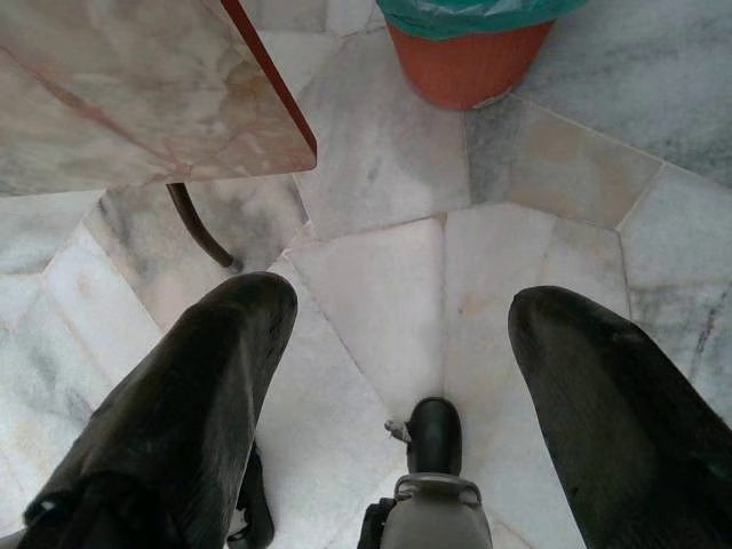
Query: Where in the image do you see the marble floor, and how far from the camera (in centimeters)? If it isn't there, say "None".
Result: (549, 172), 65.6 centimeters
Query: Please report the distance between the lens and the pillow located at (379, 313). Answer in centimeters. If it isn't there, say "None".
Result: None
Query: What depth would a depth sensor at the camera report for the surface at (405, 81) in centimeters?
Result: approx. 70.3 centimeters
